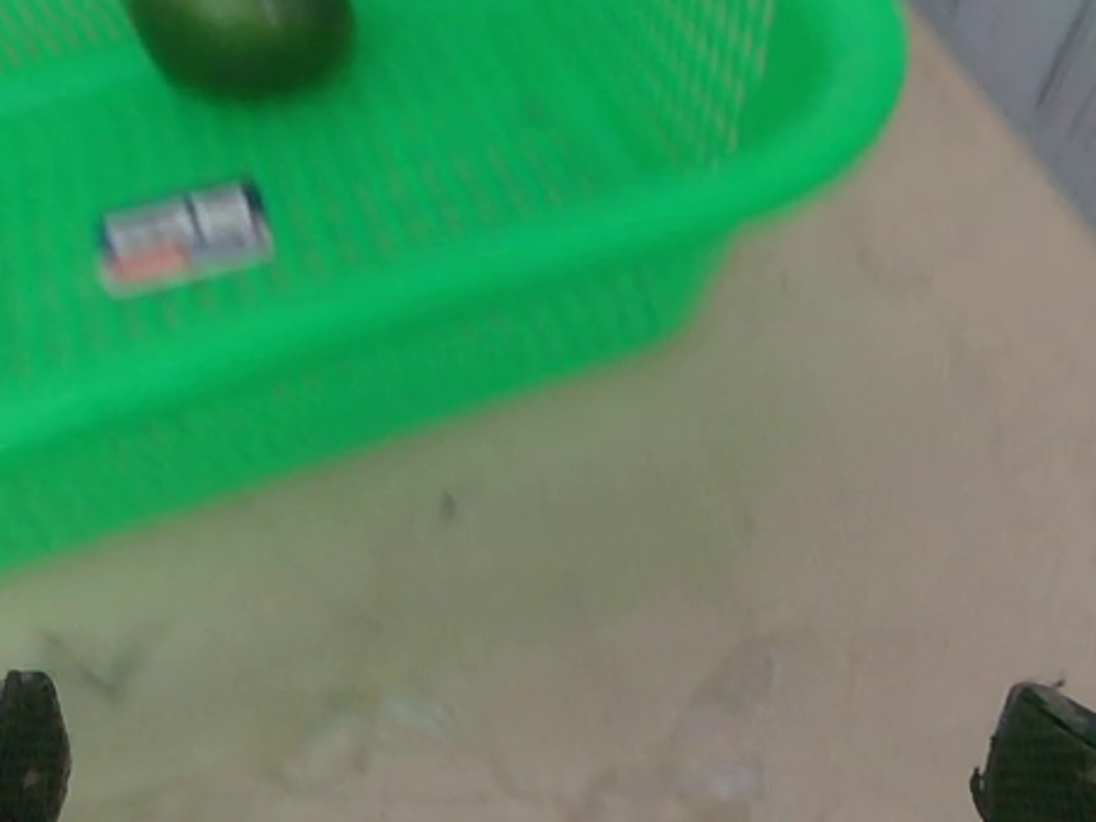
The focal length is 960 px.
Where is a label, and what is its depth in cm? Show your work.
Location: (182, 233)
Edge pixels: (101, 259), (267, 217)
Size in pixels = √((267 - 101)² + (259 - 217)²) = 171 px
Physical size ≈ 5.5 cm
Distance from the camera = focal length · physical size / size in pixels = 960 · 5.5 / 171 = 30.9 cm
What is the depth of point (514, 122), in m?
0.33
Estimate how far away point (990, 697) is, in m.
0.22
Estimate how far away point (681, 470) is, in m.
0.26
